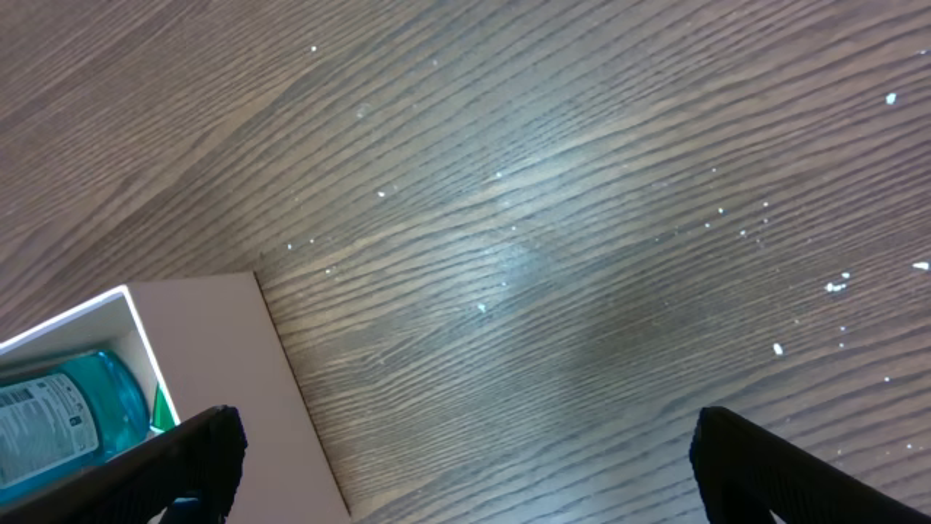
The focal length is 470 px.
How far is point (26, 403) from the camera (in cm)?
28.9
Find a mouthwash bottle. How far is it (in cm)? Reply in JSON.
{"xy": [73, 409], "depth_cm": 30.8}
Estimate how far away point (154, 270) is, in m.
0.35
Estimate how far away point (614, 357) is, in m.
0.28
